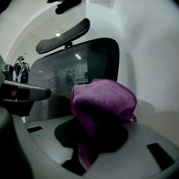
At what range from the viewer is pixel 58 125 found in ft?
0.158

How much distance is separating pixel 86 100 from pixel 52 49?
0.982ft

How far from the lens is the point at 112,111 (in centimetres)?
5.9

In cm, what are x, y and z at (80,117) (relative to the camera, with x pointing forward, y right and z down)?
(6.8, -1.2, 3.9)

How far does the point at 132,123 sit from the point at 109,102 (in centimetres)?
4.1

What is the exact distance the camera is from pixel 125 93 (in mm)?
63

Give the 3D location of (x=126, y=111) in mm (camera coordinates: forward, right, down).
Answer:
(65, 55, 34)

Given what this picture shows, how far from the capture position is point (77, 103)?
6.7cm

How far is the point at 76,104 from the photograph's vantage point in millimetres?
68

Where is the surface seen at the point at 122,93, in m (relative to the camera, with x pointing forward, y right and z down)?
(0.063, 0.043, 0.006)

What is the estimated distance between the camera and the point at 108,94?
6.3 centimetres

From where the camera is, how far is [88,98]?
61 mm

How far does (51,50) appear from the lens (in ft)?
0.634

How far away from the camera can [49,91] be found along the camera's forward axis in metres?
0.116
